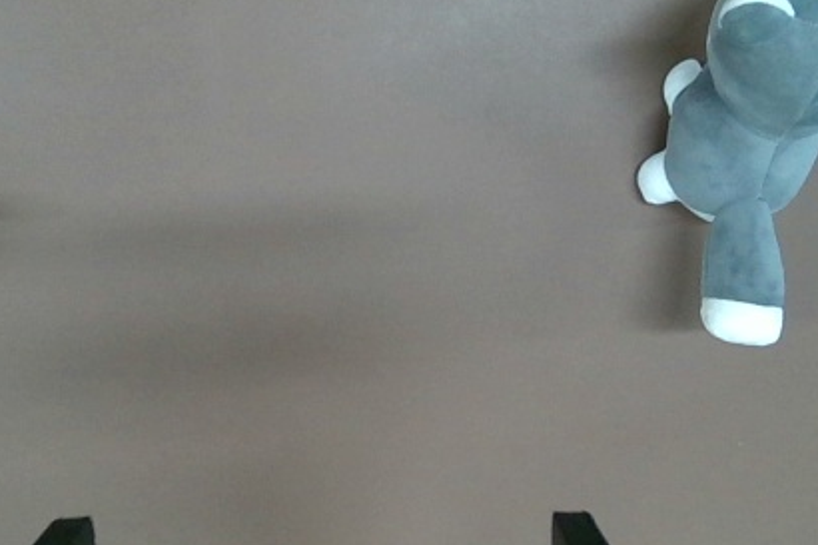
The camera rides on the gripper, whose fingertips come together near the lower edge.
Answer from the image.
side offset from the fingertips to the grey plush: 27 cm to the right
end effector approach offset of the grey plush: 32 cm
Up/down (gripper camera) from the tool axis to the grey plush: up
